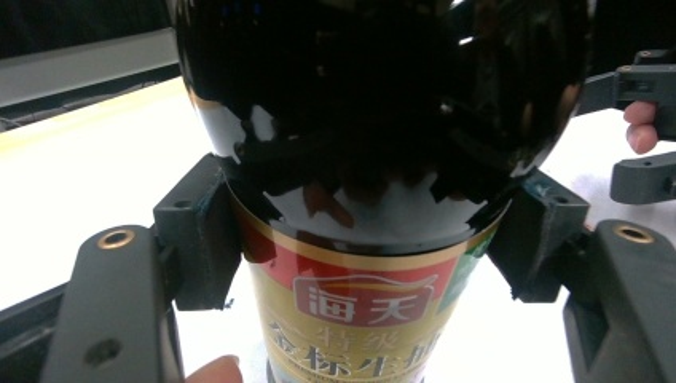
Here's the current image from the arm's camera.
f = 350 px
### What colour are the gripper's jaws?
Dark grey

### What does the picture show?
A gripper's dark jaws hold a dark bottle with a Chinese label above a bright white surface, with fingertips and another dark device partly in view.

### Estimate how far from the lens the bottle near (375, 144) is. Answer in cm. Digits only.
5.6

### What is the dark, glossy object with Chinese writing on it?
It is a bottle of Haitian soy sauce.

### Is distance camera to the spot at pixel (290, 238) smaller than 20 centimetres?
yes

